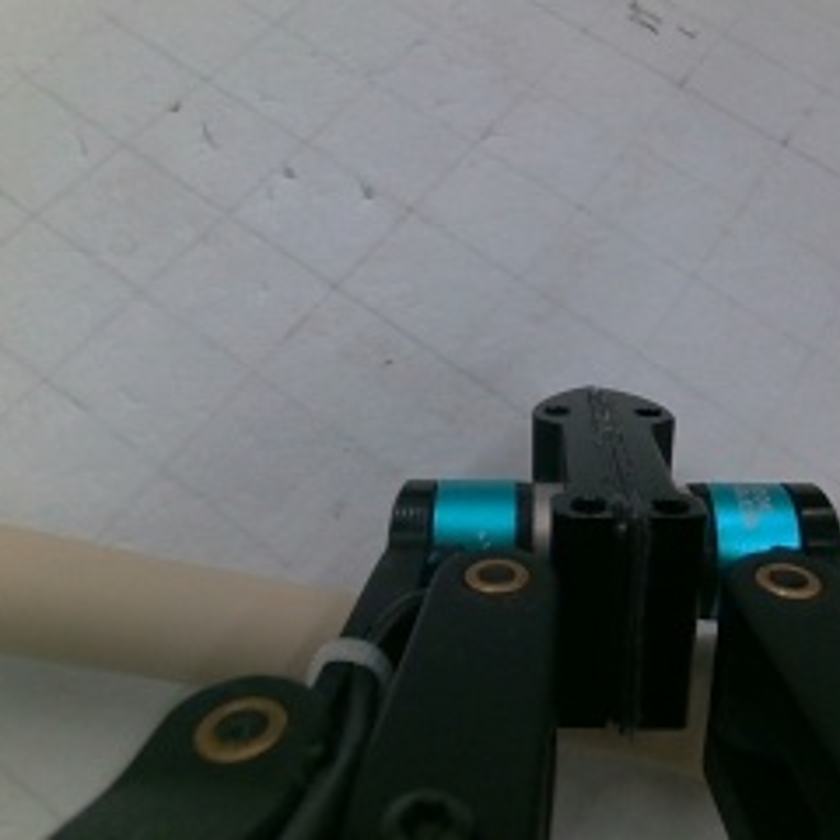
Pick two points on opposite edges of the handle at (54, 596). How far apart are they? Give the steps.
True size ≈ 1.5 cm
Endpoints: (42, 656), (66, 539)
Size in the image = √((66 - 42)² + (656 - 539)²) = 119 px
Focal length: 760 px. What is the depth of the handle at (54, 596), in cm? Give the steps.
Depth = focal length · true size / size in the image = 760 · 1.5 / 119 = 9.6 cm
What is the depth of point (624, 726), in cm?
7.8
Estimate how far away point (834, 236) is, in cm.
14.1
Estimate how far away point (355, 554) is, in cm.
10.8
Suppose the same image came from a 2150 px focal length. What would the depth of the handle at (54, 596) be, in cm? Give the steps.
Depth = focal length · true size / size in the image = 2150 · 1.5 / 119 = 27.1 cm
